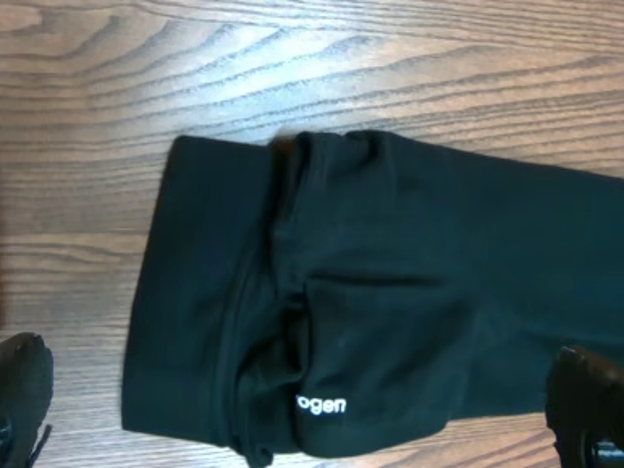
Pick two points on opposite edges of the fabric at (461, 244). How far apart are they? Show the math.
Actual size ≈ 18.7 cm
Edge pixels: (458, 151), (468, 416)
Apparent size = √((468 - 458)² + (416 - 151)²) = 265 px
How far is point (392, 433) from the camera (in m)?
0.343
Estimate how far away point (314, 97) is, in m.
0.323
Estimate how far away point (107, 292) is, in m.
0.305
